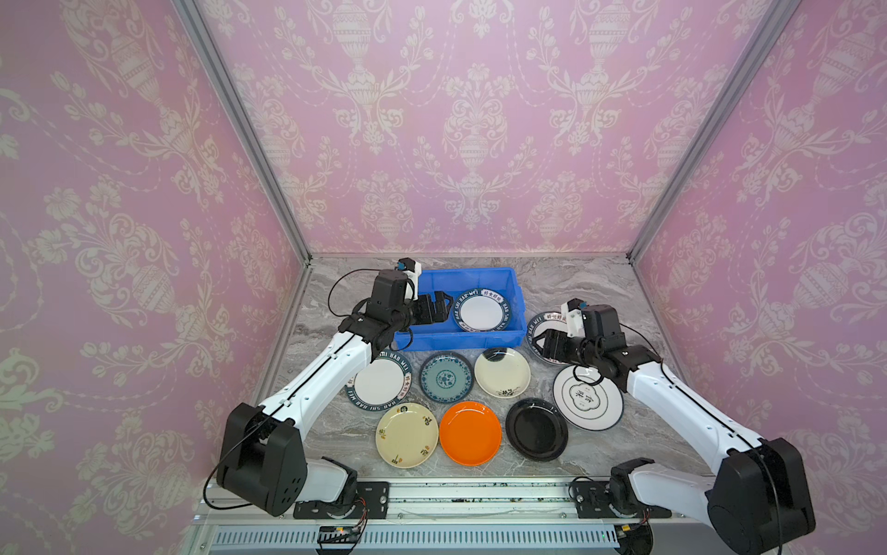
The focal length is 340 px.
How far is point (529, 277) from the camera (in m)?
1.176
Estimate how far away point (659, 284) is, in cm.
114.6
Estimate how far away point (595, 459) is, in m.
0.811
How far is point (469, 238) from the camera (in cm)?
121.3
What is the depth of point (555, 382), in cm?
91.6
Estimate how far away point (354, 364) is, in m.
0.556
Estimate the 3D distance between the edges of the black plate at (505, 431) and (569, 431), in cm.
15.5
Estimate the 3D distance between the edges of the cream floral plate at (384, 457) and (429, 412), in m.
0.145
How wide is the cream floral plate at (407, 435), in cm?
15.5
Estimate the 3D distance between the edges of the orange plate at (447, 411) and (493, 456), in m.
0.148
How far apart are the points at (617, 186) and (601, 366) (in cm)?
66.5
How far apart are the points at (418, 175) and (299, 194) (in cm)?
38.9
